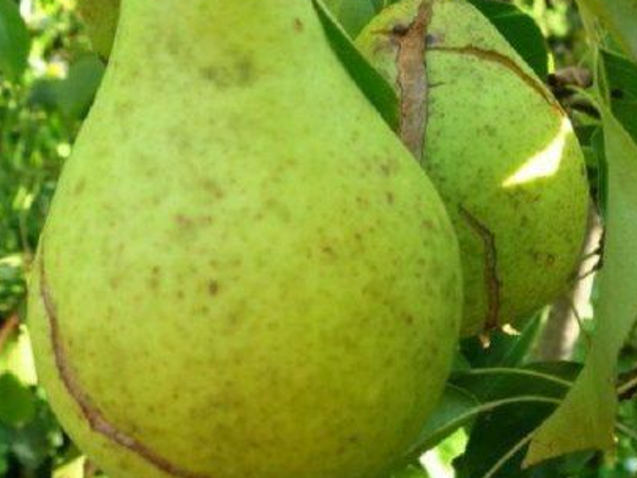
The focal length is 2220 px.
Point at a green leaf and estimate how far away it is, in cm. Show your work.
Location: (614, 297)
Edges: (573, 452), (636, 143)
Span in the image = sqrt((636 - 573)^2 + (452 - 143)^2) = 315 px
Physical span ≈ 5.7 cm
Depth = focal length * physical span / span in the image = 2220 * 5.7 / 315 = 40.2 cm
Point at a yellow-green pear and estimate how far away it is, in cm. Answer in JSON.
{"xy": [241, 249], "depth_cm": 38.4}
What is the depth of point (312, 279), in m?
0.386
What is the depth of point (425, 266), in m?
0.403
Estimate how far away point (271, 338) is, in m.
0.384
